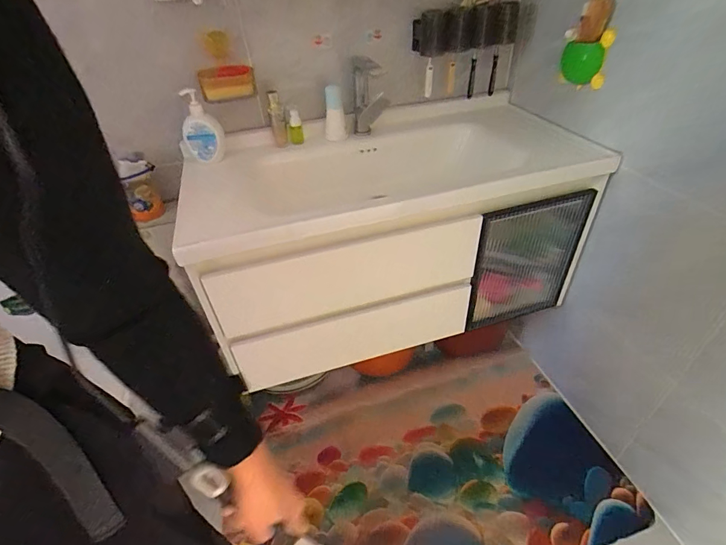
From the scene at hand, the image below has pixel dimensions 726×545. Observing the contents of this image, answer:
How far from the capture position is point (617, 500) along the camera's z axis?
1.09m

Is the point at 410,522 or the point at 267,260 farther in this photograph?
the point at 410,522

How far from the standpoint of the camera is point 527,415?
4.294 ft

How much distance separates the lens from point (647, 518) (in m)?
1.05

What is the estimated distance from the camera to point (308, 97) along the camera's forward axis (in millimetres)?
1365

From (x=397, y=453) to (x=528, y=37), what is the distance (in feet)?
4.12

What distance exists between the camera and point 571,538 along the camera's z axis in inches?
40.71

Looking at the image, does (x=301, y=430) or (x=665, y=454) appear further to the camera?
(x=301, y=430)

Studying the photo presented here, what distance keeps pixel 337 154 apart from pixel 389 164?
0.16 m

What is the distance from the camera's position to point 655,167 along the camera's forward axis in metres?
0.86

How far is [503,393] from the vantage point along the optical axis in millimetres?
1359

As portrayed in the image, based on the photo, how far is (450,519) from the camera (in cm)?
107.5

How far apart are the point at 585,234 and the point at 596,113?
310mm

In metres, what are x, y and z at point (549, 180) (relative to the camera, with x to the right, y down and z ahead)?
(0.424, -0.209, 0.872)

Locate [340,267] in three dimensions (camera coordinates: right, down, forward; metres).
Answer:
(-0.052, -0.012, 0.889)

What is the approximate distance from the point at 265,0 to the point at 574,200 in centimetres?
92.8

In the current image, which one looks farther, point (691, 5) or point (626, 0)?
point (626, 0)

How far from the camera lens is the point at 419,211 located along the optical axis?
82.5 cm

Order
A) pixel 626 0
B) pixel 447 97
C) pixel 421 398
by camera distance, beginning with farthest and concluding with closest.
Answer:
pixel 421 398, pixel 447 97, pixel 626 0

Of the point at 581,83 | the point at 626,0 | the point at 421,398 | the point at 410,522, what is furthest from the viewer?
the point at 421,398

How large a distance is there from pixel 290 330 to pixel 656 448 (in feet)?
3.42

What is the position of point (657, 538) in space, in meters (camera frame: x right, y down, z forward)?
(0.768, 0.692, 1.001)

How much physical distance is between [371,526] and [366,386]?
461mm
